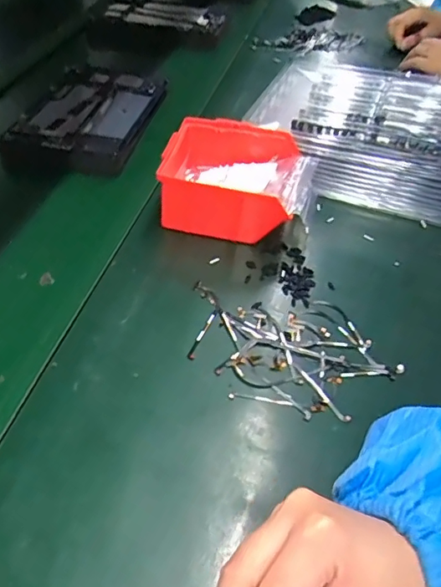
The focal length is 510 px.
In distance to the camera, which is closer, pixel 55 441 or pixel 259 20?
pixel 55 441

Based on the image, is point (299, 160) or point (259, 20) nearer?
point (299, 160)

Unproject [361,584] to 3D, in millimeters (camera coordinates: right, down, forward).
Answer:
(61, 128, 230)

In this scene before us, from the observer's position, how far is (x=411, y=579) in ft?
0.792

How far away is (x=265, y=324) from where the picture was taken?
439 mm

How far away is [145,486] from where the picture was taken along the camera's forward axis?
0.328 metres

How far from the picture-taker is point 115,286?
1.457ft

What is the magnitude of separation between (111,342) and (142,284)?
69 mm

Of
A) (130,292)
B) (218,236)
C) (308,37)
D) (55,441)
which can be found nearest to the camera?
(55,441)

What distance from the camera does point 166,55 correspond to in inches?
34.39

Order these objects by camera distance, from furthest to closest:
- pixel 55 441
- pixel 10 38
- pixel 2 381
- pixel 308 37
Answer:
pixel 10 38 → pixel 308 37 → pixel 2 381 → pixel 55 441

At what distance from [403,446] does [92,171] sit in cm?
44.2

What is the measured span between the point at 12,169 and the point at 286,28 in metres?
0.522

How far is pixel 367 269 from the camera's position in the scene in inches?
20.16

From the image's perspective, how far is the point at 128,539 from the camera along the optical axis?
0.999 ft

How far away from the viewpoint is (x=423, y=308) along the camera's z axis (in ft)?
1.574

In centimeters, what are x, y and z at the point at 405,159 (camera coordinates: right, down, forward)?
(18.4, -13.5, 53.1)

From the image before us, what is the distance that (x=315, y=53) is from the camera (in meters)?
0.827

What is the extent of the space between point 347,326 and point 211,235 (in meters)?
0.158

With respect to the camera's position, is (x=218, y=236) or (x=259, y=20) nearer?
(x=218, y=236)

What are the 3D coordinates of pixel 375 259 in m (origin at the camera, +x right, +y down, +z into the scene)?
(0.152, -0.033, 0.522)

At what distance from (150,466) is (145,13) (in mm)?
805

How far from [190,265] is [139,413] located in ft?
0.549
